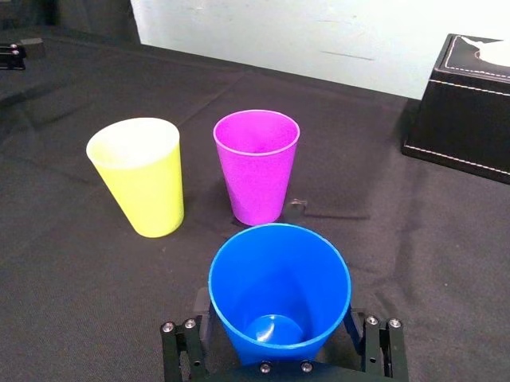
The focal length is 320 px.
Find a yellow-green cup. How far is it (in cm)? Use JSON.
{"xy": [135, 154], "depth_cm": 25.5}
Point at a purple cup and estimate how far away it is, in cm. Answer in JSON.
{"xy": [256, 139], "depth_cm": 27.0}
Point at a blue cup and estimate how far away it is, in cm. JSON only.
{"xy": [280, 278], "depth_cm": 18.0}
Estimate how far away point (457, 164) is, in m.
0.324
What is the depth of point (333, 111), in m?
0.421
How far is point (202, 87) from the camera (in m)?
0.475
